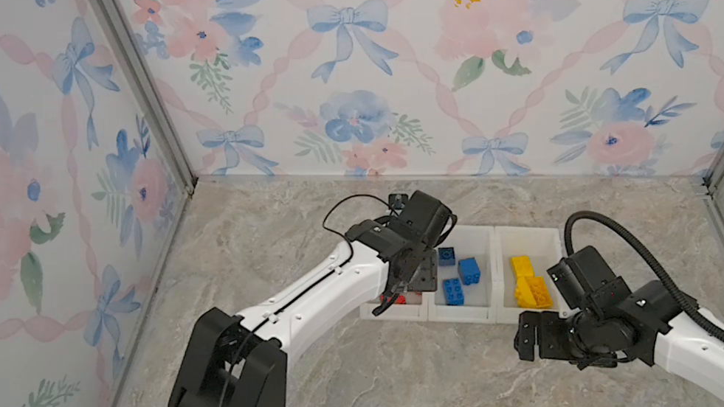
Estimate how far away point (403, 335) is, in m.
0.990
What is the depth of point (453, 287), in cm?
103.1
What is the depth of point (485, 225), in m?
1.157
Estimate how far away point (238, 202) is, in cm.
119.3
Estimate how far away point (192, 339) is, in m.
0.499
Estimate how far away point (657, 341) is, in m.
0.559
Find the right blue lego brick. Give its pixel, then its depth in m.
(469, 268), 1.052 m
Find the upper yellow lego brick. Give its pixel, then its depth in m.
(524, 268), 1.060 m
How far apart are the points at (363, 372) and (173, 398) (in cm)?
46.3
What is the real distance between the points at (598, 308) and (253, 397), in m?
0.387
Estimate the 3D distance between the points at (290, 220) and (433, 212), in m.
0.532
